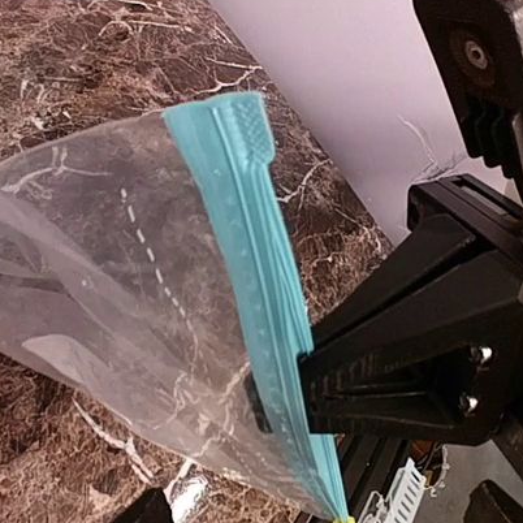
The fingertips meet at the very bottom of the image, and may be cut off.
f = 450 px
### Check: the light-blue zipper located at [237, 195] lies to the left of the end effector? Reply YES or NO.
YES

